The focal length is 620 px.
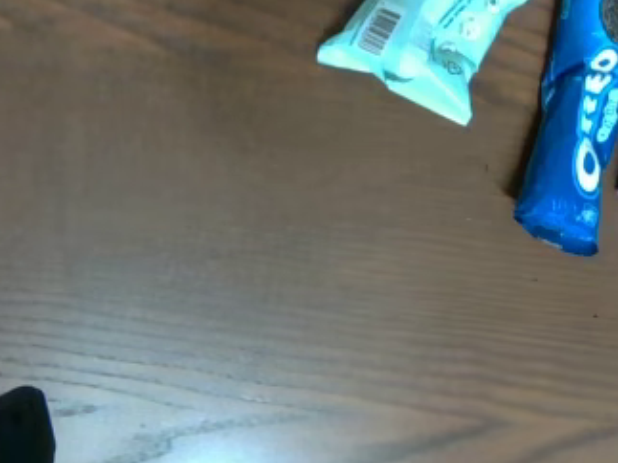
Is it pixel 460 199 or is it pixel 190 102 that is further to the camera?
pixel 460 199

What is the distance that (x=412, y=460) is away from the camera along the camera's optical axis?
34.9cm

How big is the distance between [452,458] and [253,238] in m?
0.168

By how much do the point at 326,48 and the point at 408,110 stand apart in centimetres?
5.8

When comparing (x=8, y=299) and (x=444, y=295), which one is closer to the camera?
(x=8, y=299)

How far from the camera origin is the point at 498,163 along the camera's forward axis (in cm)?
34.7

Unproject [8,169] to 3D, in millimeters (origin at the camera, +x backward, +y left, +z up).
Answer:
(-311, 146, 31)

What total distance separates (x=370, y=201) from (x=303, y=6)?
110mm

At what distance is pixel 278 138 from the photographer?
12.95 inches

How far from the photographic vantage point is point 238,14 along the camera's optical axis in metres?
0.322

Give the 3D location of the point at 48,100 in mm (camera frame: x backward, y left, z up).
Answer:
(-311, 128, 65)

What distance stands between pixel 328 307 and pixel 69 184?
14.6 centimetres

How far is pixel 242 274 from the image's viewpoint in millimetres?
330

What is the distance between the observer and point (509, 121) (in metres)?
0.347

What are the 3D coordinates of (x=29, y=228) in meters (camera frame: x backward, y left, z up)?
(-0.313, 0.137, 0.002)

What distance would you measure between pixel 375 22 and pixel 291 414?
8.23 inches

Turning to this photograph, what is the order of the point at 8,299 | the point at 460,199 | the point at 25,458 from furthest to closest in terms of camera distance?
the point at 460,199 > the point at 8,299 > the point at 25,458

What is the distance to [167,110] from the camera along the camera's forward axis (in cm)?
32.0

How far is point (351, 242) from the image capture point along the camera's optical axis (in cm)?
33.8

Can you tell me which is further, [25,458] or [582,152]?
[582,152]

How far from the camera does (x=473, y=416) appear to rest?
354 mm

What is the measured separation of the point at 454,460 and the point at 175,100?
0.821 ft

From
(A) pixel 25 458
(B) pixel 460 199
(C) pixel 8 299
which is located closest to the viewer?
(A) pixel 25 458
